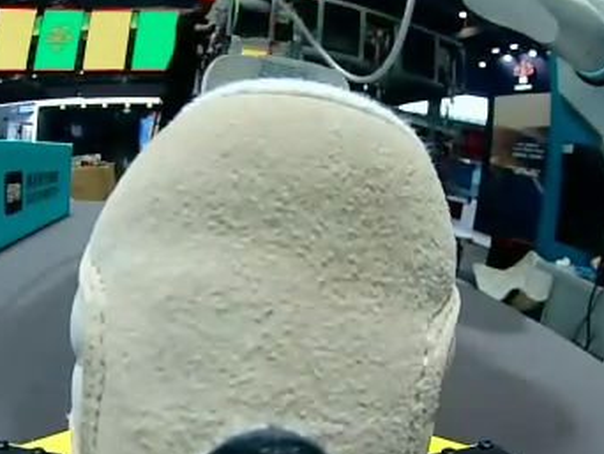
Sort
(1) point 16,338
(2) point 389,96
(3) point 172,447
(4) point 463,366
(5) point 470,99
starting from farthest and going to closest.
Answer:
(5) point 470,99 → (2) point 389,96 → (4) point 463,366 → (1) point 16,338 → (3) point 172,447

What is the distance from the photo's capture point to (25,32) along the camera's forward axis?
12.072ft

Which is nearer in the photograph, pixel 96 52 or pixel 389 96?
pixel 389 96

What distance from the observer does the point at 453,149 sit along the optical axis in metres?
2.870

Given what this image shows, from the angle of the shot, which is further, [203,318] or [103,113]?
[103,113]

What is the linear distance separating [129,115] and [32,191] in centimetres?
429.0

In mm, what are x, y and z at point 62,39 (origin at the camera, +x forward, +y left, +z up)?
(3878, 3080, 2750)

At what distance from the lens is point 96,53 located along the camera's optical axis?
4024 mm

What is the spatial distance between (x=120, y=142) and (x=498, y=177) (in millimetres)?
4321

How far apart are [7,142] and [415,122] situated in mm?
2661

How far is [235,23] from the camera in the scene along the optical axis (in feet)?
6.816

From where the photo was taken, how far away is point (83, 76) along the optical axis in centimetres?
402.1

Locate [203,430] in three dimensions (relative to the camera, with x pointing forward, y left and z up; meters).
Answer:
(0.044, 0.013, -0.027)

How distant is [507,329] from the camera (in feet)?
1.031

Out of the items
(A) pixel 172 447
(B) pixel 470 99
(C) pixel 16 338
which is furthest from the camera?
(B) pixel 470 99

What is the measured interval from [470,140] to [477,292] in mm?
3913

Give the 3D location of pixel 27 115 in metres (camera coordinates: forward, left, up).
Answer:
(3.911, 3.585, 1.709)

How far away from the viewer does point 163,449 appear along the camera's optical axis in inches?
1.66

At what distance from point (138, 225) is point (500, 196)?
408.7 cm

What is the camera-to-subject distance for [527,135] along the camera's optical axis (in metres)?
3.228

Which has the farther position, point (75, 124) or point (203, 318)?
point (75, 124)

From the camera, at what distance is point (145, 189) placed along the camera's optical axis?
0.055 meters

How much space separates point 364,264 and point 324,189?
0.012 m
